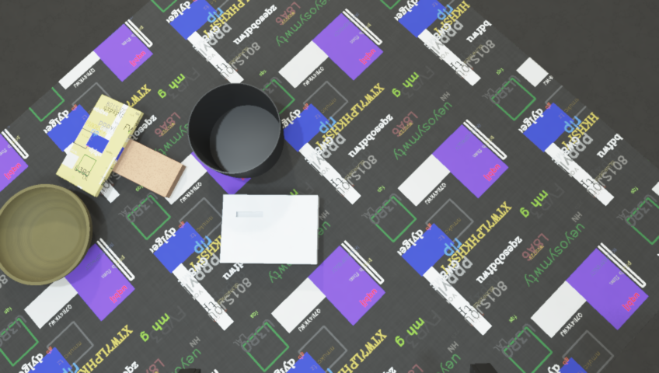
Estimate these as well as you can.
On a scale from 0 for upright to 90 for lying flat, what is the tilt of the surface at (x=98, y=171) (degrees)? 76
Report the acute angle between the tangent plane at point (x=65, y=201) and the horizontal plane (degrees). 34
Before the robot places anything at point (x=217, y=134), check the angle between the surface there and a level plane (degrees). 0
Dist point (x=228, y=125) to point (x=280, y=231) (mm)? 151
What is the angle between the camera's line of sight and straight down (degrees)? 9
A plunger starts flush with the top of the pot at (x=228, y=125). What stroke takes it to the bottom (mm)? 58
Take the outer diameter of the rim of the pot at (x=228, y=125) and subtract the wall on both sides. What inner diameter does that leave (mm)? 100
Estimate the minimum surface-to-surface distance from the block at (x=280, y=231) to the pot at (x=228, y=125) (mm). 19
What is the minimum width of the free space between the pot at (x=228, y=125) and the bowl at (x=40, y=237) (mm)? 146
